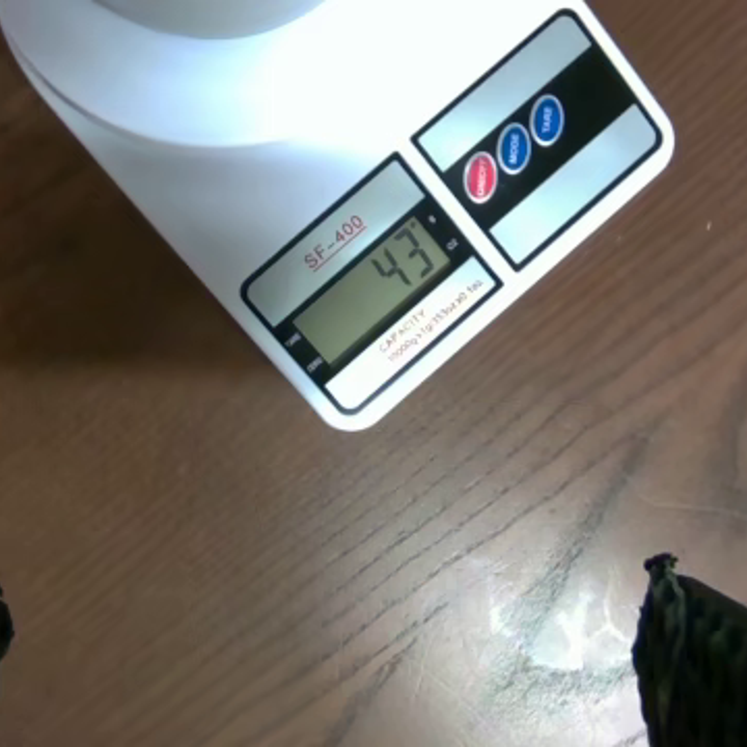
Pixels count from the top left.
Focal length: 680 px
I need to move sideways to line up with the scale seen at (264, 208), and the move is 1.9 cm to the left.
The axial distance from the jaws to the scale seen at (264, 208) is 14.2 cm.
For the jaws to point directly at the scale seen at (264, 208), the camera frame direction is up.
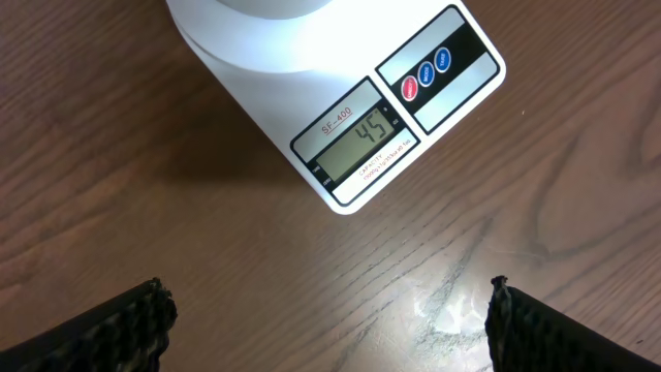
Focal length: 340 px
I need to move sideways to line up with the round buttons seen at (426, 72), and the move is 6.1 cm to the right.
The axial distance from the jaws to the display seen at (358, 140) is 13.7 cm.
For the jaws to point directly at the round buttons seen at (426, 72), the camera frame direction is up.
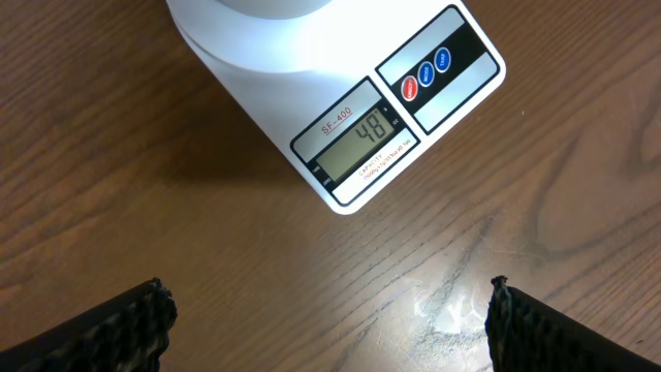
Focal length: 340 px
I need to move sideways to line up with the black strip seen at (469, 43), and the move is 9.0 cm to the right.
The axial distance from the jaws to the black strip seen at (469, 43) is 16.7 cm.
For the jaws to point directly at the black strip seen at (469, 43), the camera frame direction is up.
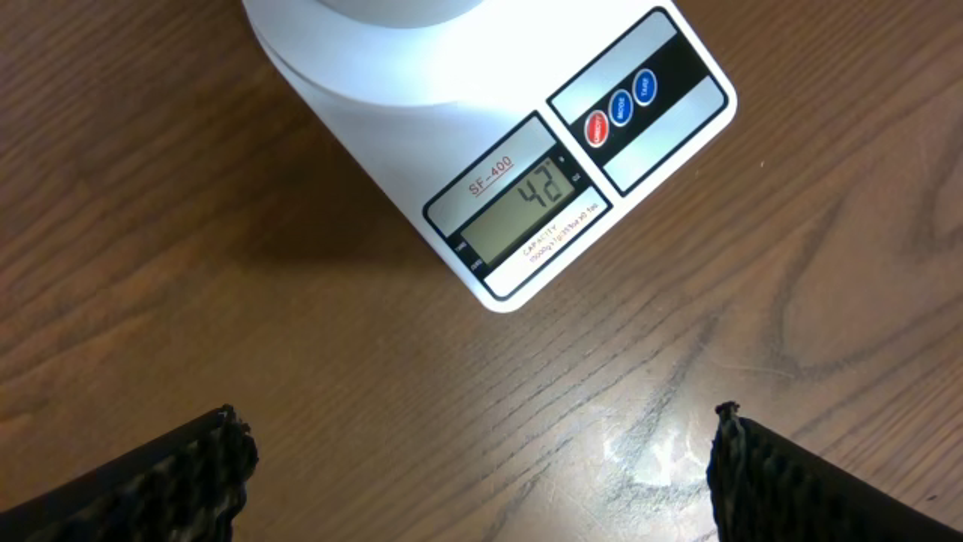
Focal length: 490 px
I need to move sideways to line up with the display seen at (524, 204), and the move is 1.8 cm to the right.
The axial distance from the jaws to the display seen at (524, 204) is 13.7 cm.
